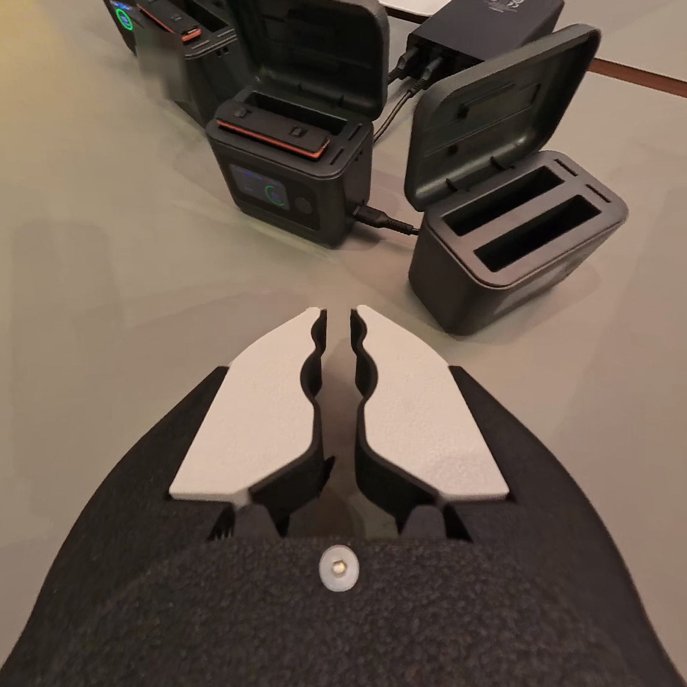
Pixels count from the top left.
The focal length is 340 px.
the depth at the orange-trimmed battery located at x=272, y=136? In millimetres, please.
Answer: It's 147 millimetres away.
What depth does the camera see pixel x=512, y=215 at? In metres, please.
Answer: I'd estimate 0.134 metres.
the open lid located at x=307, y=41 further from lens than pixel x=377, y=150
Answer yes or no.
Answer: no
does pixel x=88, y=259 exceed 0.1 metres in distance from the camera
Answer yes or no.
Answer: yes
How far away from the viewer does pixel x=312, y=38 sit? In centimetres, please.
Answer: Approximately 14.5 centimetres.
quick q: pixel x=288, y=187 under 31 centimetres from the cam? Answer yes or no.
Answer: yes
